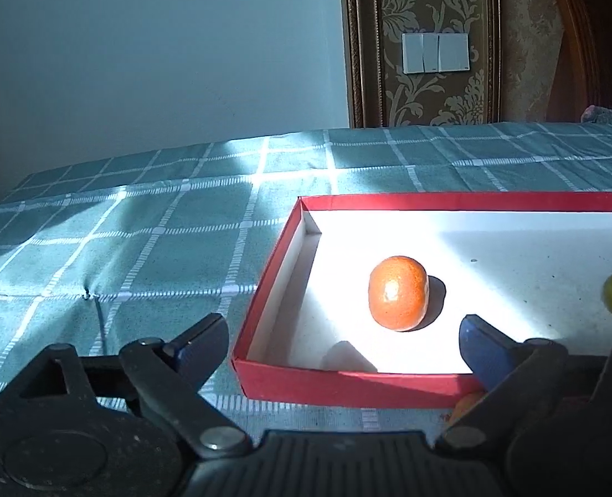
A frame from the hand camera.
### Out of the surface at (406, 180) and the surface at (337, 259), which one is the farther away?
Probably the surface at (406, 180).

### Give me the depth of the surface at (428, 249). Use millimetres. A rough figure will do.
It's about 317 mm away.

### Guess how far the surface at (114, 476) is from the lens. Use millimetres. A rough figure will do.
Roughly 50 mm.

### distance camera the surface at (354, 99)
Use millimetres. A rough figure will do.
The depth is 799 mm.

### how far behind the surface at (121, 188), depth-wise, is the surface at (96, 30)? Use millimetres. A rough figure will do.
Just about 171 mm.

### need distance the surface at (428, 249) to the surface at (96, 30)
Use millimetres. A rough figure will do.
Estimated: 769 mm.

